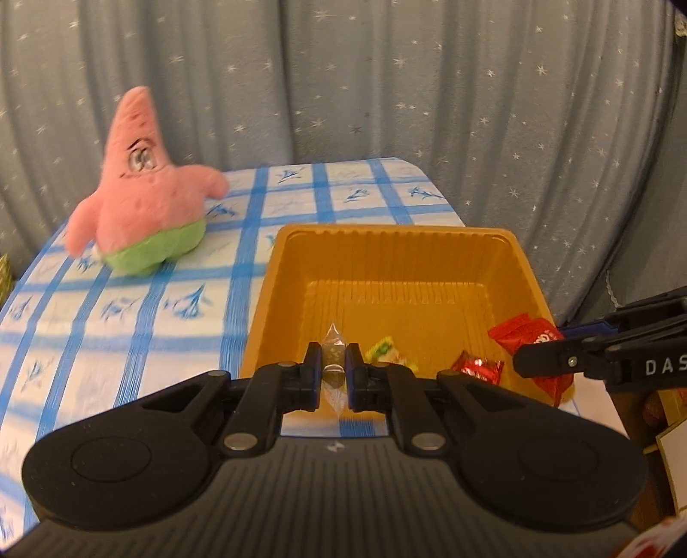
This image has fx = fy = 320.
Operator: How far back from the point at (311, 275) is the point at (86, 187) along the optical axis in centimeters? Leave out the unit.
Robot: 25.3
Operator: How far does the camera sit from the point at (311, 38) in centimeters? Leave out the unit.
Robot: 53.5
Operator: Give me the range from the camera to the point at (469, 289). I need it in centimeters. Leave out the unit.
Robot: 36.4
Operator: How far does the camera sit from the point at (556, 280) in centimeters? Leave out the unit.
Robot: 107.4
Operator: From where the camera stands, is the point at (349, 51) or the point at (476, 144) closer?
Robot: point at (349, 51)
